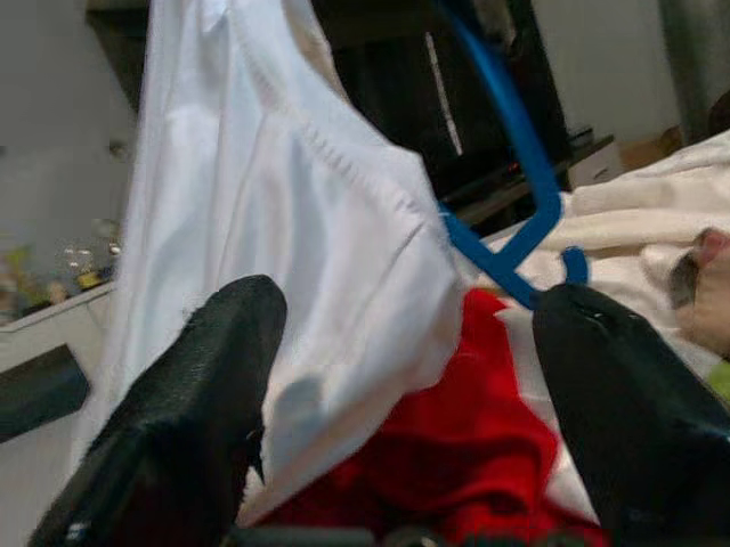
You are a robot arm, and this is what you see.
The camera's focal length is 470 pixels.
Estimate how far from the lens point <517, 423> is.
19.5 cm
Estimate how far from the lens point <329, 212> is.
14.2 cm
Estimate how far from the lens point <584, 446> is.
7.8 cm
